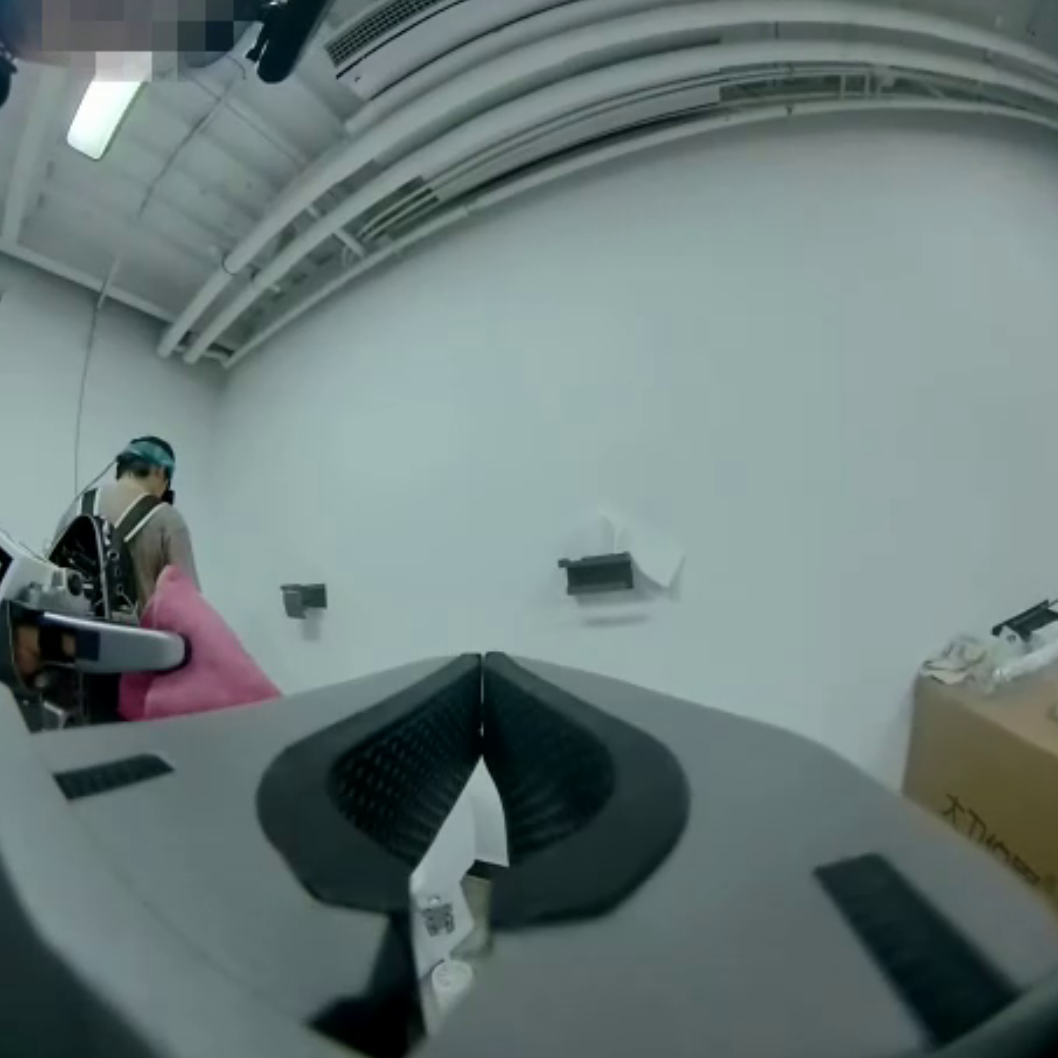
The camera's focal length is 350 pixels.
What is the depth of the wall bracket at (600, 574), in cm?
87.2
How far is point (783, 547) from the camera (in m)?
0.663
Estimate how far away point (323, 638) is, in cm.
125.2
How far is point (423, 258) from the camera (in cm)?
131.1
